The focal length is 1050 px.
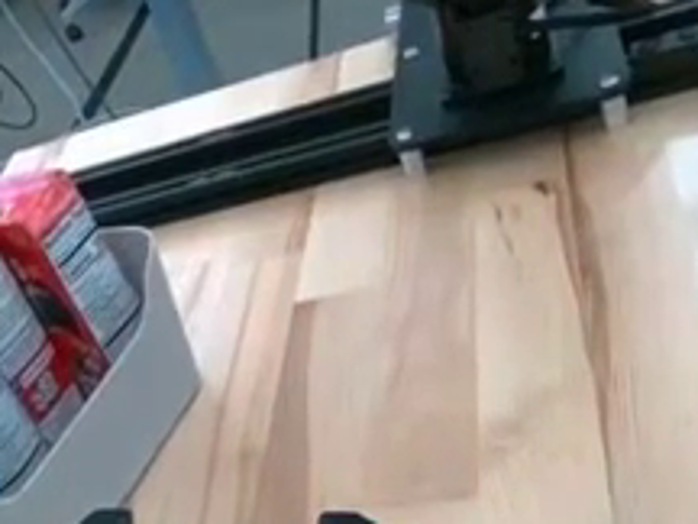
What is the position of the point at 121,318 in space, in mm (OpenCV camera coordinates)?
(-109, 26, 491)

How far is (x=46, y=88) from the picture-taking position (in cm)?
345.7

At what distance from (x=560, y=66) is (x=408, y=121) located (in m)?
0.084

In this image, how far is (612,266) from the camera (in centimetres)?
50.5

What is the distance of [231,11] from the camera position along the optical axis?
3.512m

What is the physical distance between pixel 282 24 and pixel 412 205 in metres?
2.763

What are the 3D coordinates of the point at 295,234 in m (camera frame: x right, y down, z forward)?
(-0.033, -0.015, 0.618)

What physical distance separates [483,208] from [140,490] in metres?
0.236

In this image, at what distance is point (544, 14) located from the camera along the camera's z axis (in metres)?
0.625

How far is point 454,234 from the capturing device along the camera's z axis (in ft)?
1.858

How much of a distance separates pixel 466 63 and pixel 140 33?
315.9cm

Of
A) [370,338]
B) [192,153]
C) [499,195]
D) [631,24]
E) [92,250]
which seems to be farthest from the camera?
[192,153]

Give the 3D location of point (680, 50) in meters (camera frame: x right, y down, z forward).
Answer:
(0.166, -0.107, 0.602)

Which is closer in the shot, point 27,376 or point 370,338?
point 27,376

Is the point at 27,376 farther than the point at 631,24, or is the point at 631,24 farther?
the point at 631,24

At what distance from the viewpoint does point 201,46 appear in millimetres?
2490

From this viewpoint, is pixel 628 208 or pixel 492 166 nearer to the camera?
pixel 628 208

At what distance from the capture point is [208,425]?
496 millimetres

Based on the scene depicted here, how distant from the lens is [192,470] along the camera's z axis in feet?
1.547

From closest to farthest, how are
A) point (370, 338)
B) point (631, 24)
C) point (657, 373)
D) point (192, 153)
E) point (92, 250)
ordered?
point (657, 373) → point (92, 250) → point (370, 338) → point (631, 24) → point (192, 153)

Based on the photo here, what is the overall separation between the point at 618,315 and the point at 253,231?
0.779 feet

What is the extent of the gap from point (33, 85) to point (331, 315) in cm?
317.9

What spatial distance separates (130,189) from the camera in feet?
2.345
